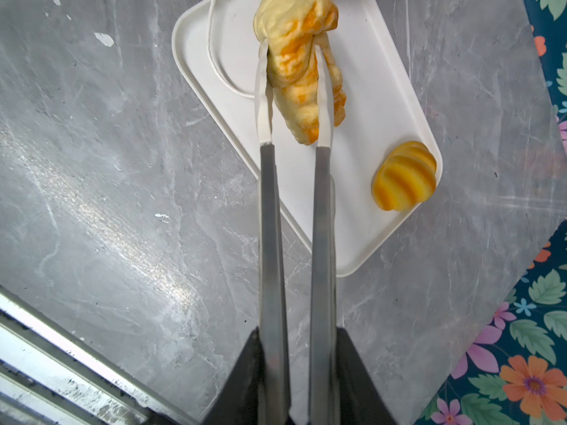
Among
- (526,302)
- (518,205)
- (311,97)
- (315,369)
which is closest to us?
(315,369)

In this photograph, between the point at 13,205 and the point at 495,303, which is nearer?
the point at 13,205

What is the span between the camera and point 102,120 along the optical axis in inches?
8.43

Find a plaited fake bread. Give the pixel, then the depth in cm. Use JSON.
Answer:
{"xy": [299, 73], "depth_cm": 15.7}

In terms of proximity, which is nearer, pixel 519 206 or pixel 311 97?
pixel 311 97

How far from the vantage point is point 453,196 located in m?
0.35

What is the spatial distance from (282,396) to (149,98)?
0.795 ft

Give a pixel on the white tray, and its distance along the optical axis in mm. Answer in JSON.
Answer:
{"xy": [364, 227], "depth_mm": 305}

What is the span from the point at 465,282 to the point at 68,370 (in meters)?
0.52

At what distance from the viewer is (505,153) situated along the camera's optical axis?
372 millimetres

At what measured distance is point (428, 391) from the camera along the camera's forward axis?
39.1cm

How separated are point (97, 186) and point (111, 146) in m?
0.04

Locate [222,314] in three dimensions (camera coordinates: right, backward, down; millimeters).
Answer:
(-65, -270, 105)

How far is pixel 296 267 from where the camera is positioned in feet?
0.94

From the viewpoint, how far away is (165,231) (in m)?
0.24

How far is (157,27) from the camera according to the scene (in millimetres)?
215

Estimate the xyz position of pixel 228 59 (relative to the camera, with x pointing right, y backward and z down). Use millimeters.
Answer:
(-53, -232, -140)

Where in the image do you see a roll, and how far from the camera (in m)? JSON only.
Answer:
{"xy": [403, 176], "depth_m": 0.268}

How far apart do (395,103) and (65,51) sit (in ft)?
1.09

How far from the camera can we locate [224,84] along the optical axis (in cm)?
23.4
